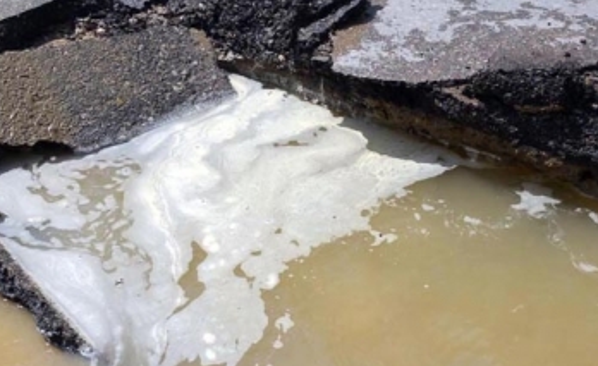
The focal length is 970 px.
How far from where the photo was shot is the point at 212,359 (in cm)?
308

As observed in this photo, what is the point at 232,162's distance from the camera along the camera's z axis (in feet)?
12.7

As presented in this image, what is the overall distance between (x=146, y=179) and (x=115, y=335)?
2.64ft

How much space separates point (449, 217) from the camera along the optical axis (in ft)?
11.9

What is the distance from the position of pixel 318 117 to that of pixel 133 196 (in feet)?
2.86

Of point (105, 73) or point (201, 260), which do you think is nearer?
point (201, 260)

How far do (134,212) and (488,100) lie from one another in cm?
142

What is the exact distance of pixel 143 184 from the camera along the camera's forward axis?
375 centimetres

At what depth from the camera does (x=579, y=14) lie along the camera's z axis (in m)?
4.30

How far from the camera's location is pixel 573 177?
146 inches

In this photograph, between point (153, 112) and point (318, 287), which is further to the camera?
point (153, 112)

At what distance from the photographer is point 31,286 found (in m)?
3.22

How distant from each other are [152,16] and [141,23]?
0.06m

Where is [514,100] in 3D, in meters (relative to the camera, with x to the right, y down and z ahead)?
(0.82, -0.31, 3.66)

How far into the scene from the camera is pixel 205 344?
313cm

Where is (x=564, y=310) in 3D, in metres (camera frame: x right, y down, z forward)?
(0.89, 0.43, 3.23)

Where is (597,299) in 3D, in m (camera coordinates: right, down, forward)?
(1.02, 0.40, 3.27)

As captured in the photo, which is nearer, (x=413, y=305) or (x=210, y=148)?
(x=413, y=305)

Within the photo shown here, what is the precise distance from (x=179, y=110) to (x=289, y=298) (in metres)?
1.14

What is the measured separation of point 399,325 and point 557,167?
3.21 ft

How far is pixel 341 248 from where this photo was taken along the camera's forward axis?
11.5 ft
